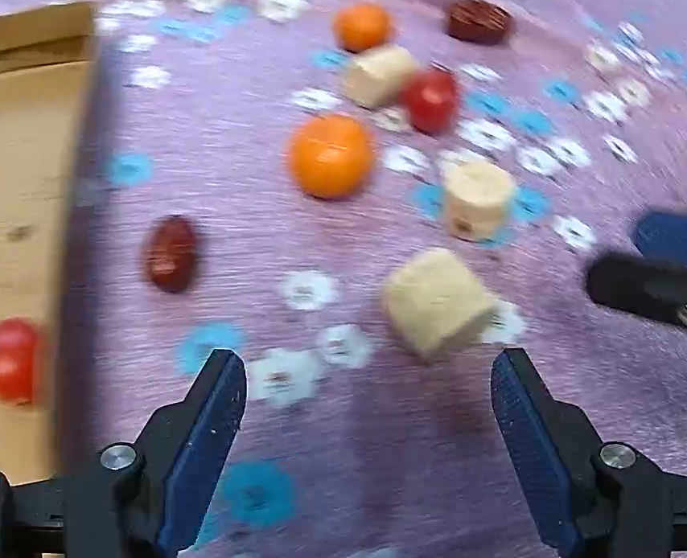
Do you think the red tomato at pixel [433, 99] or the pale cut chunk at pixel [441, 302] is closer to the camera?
the pale cut chunk
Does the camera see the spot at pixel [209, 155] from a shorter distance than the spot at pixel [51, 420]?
nope
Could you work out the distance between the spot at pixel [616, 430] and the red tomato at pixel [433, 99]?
0.167 meters
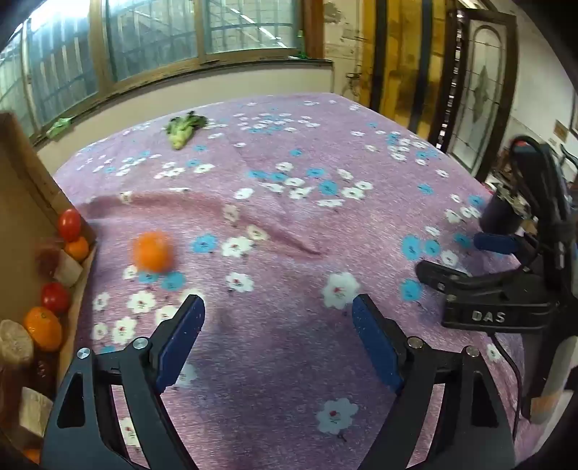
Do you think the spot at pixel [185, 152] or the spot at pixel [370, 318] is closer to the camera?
the spot at pixel [370, 318]
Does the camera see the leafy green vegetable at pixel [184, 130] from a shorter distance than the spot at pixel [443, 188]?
nope
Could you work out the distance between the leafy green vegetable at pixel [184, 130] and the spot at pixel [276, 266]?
0.295 meters
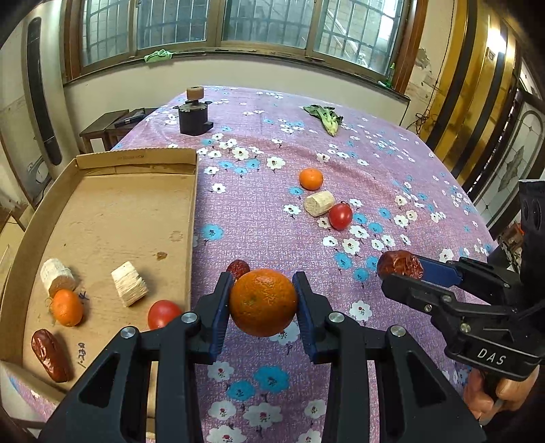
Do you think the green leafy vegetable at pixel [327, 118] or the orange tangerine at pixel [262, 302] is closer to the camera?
the orange tangerine
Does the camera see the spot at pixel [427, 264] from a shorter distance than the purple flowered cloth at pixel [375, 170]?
yep
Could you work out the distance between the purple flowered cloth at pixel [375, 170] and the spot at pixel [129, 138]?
0.483 meters
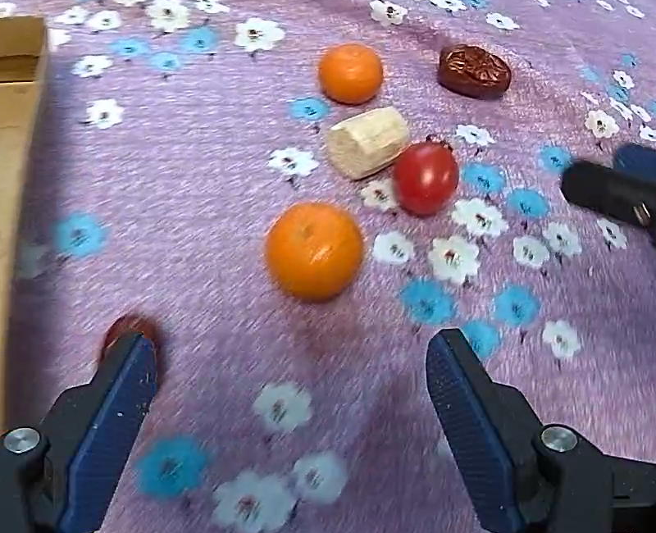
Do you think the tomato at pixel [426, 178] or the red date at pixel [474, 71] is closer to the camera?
the tomato
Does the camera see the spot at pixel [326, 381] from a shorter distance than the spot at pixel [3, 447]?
nope
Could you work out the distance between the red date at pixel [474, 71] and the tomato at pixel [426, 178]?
0.095 meters
